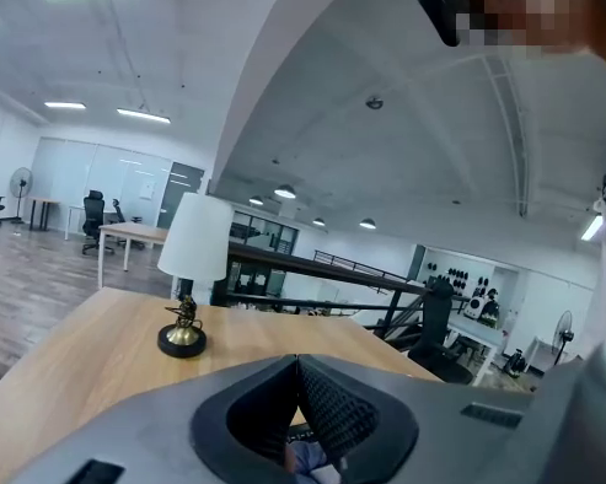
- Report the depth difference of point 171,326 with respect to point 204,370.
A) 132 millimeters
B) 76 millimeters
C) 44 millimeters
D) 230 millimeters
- B
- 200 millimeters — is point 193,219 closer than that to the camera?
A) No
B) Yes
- A
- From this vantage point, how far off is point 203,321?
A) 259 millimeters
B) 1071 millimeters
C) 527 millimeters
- C
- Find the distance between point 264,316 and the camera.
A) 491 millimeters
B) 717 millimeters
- B
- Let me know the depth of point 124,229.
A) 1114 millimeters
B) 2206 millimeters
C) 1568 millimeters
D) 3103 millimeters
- C
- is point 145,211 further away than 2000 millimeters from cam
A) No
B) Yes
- B
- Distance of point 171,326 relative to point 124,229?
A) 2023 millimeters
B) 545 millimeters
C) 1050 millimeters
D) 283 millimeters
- A
